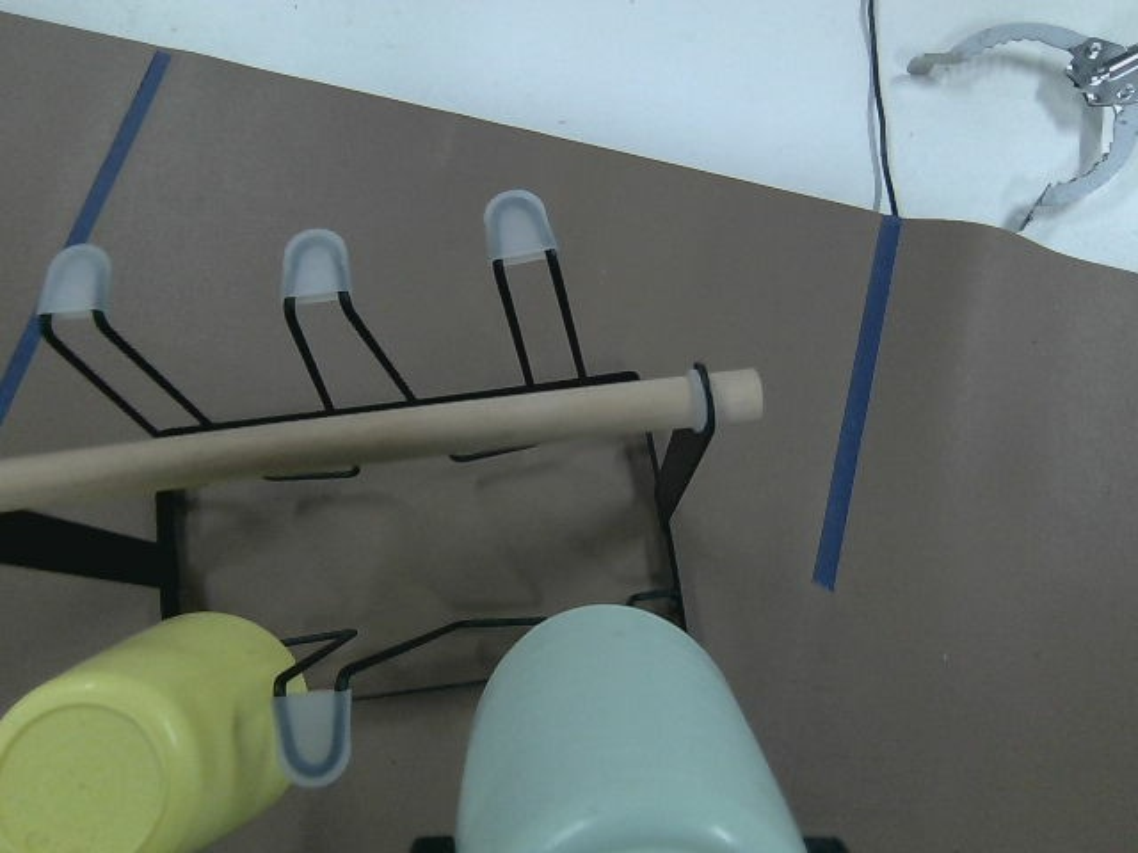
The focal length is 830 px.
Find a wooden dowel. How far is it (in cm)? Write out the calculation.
Pixel: (658, 404)
Endpoints: (346, 414), (352, 462)
Apparent span = sqrt((352 - 346)**2 + (462 - 414)**2) = 48 px
Physical span ~ 1.2 cm
Distance = focal length * physical span / apparent span = 830 * 1.2 / 48 = 20.8 cm
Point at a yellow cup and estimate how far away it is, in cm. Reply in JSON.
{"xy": [144, 750], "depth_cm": 21.3}
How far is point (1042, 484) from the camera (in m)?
0.387
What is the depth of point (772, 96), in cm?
55.4
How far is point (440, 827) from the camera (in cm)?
35.4
